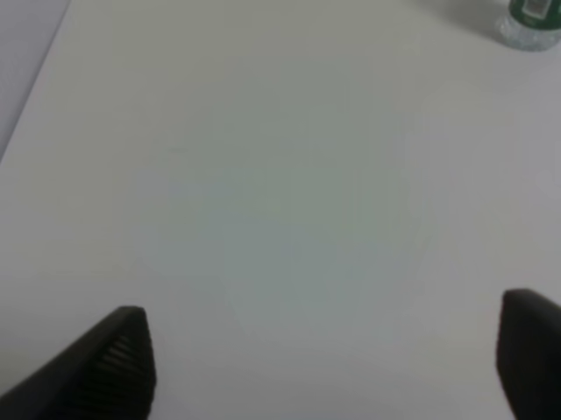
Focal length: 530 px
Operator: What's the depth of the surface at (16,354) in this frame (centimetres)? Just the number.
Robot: 33.2
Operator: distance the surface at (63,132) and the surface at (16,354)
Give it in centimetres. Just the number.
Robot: 20.6
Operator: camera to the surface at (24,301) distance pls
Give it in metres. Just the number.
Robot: 0.357
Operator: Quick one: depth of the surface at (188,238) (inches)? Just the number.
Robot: 15.1
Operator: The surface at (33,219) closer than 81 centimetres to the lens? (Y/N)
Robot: Y
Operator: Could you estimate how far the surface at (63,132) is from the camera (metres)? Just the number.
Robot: 0.465
